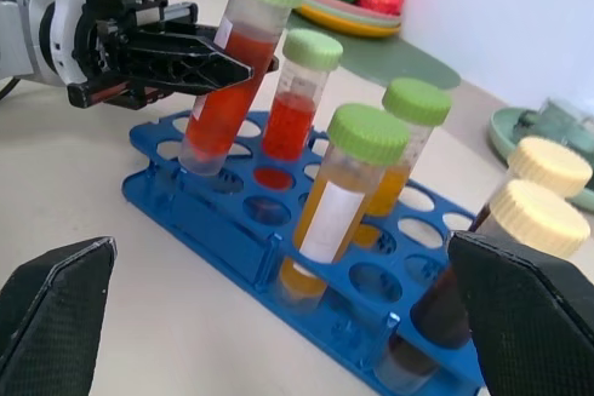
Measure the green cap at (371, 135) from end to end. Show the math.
True size ≈ 3.2 cm
Opposite edges: (333, 119), (404, 149)
Size in pixels = √((404 - 333)² + (149 - 119)²) = 77 px
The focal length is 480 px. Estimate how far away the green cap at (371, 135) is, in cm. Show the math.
Distance = focal length · true size / size in pixels = 480 · 3.2 / 77 = 19.9 cm
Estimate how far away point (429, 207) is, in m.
0.339
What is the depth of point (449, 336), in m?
0.207
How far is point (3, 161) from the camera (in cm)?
31.2
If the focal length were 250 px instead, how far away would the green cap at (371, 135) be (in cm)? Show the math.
Distance = focal length · true size / size in pixels = 250 · 3.2 / 77 = 10.4 cm
